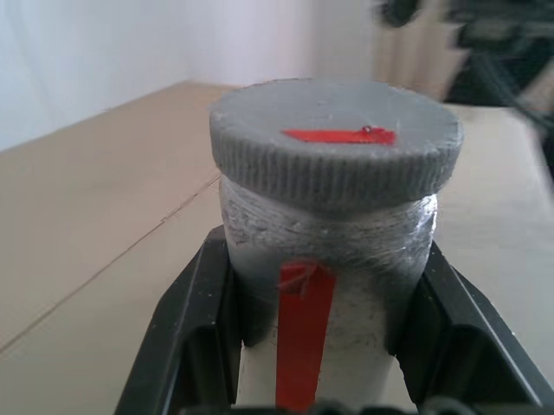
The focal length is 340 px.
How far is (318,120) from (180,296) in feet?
0.135

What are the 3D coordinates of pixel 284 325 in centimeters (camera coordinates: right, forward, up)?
(0.1, 6.4, -2.2)

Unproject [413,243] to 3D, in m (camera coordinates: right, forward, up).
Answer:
(0.024, 0.059, -0.006)

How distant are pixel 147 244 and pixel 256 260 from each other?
0.300m

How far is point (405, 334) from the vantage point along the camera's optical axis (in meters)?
0.072

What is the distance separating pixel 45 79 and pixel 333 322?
0.727 meters

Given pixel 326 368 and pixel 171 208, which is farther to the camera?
pixel 171 208

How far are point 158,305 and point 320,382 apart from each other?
38 mm

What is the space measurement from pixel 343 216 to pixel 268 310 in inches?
0.99

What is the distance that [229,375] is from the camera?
0.065m

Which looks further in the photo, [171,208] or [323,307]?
[171,208]

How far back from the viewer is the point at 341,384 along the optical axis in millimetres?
73

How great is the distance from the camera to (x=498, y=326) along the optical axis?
2.37 inches

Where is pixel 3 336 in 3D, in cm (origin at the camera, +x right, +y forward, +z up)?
(-20.4, 25.0, -9.5)

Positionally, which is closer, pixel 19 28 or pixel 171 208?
pixel 171 208

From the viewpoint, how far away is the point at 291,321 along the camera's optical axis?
6.3 centimetres

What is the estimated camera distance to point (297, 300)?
60 millimetres

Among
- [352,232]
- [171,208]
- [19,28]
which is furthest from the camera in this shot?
[19,28]

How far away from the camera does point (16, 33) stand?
54.6cm

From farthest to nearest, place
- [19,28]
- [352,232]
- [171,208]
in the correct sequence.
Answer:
[19,28] → [171,208] → [352,232]

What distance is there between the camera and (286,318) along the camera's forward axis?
0.063m

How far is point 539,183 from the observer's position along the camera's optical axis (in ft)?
1.333

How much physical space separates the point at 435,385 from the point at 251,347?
3.8 centimetres
